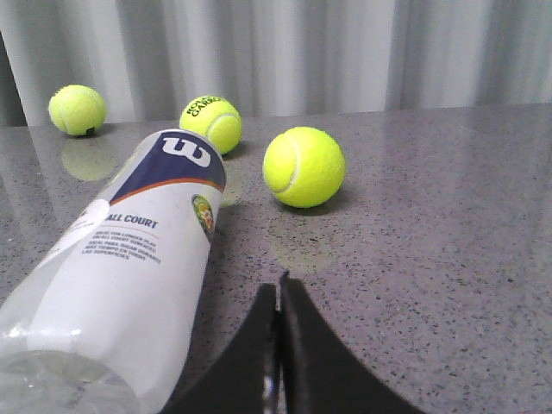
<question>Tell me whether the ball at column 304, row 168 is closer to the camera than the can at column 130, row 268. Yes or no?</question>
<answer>No.</answer>
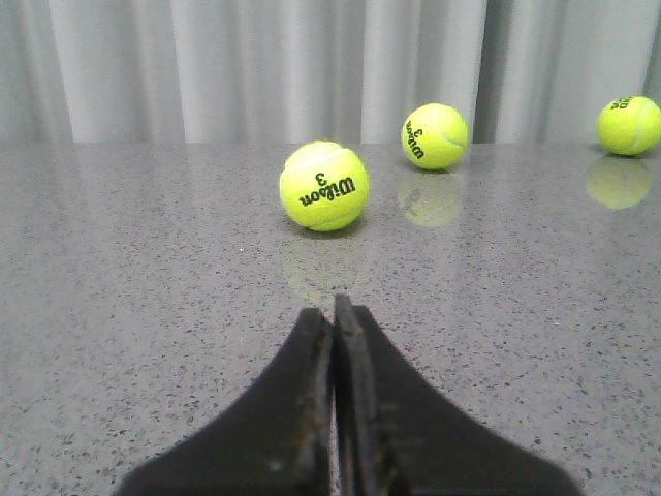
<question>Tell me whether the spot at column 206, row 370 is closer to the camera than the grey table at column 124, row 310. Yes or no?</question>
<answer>Yes.</answer>
